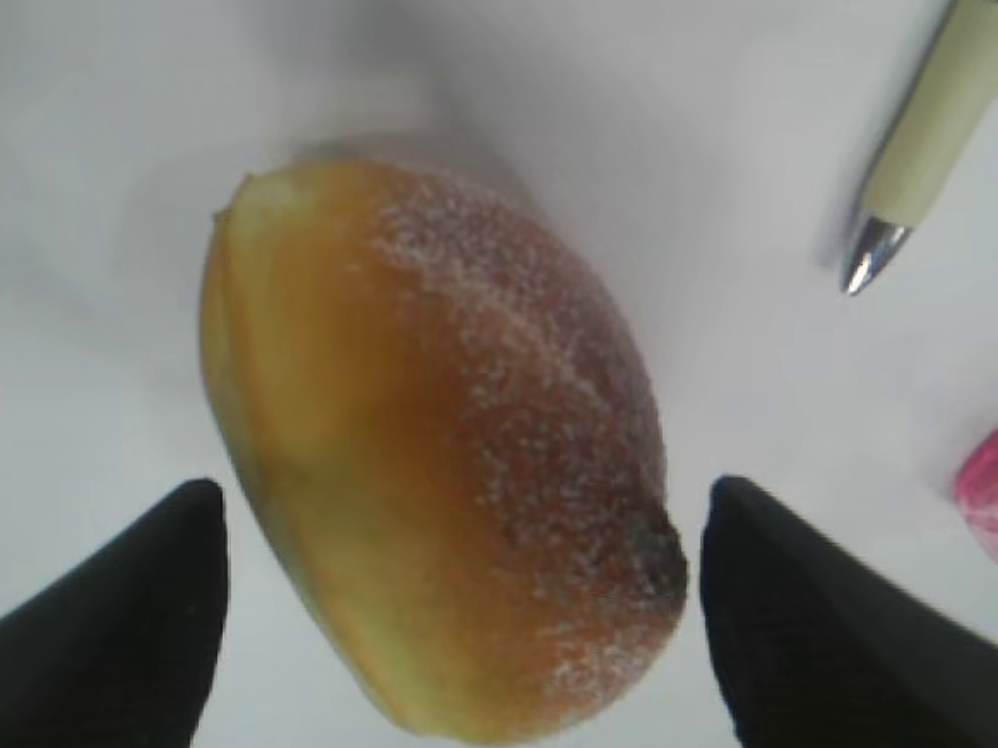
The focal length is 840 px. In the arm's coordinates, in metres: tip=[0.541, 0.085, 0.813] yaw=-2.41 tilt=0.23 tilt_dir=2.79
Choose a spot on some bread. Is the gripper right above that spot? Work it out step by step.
Bread: pixel (428, 389)
Going straight down, the gripper lands at: (467, 539)
Error right in the picture ≈ -0.005 m
Error up in the picture ≈ 0.030 m
Picture right, in the arm's axes = (cos(yaw), sin(yaw)) = (cos(-2.41), sin(-2.41)) = (-0.744, -0.668)
Picture up, in the arm's axes = (-sin(yaw), cos(yaw)) = (0.668, -0.744)
Move = error right × picture right + error up × picture up = -0.005 × (-0.744, -0.668) + 0.030 × (0.668, -0.744) = (0.024, -0.019) m
Goal = tip + move = (0.541, 0.085) + (0.024, -0.019) = (0.565, 0.066) m
Length of the move = √(0.024² + (-0.019)²) = 0.031 m
Lined up (within 0.02 m)? 0.031 ≥ 0.02, so no
